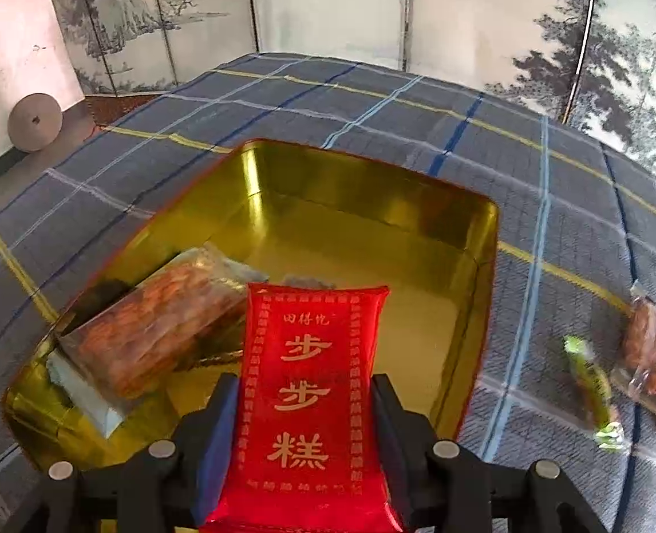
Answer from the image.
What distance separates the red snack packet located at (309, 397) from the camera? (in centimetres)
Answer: I'd estimate 11 centimetres.
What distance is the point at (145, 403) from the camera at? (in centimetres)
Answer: Estimated at 13 centimetres.
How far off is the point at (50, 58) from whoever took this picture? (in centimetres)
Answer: Somewhere near 173 centimetres.
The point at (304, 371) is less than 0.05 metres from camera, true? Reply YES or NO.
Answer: NO.
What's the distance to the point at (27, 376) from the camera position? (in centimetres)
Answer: Approximately 11 centimetres.
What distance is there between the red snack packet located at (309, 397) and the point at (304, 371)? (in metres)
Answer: About 0.01 metres.
